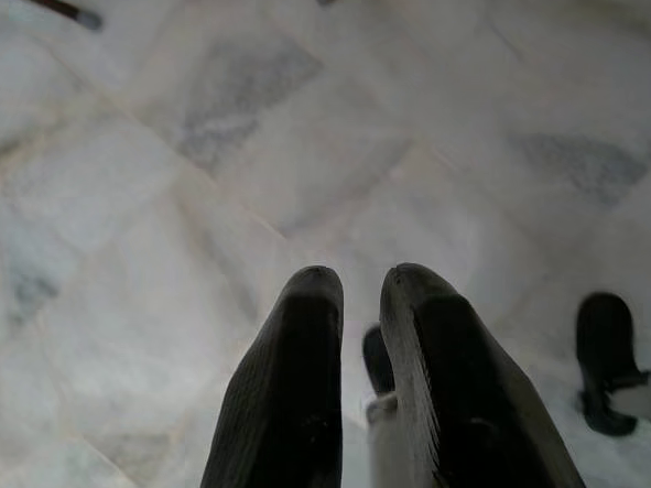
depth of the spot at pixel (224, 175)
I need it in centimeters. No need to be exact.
Roughly 71 centimeters.

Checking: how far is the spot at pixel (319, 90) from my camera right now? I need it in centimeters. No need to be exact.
Depth: 69 centimeters.

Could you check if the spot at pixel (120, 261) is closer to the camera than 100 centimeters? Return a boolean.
True

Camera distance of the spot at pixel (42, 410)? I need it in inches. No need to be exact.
It's roughly 29 inches from the lens.

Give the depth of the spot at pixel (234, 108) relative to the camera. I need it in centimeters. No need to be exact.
Somewhere near 71 centimeters.

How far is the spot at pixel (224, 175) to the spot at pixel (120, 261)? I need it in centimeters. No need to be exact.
Looks like 22 centimeters.

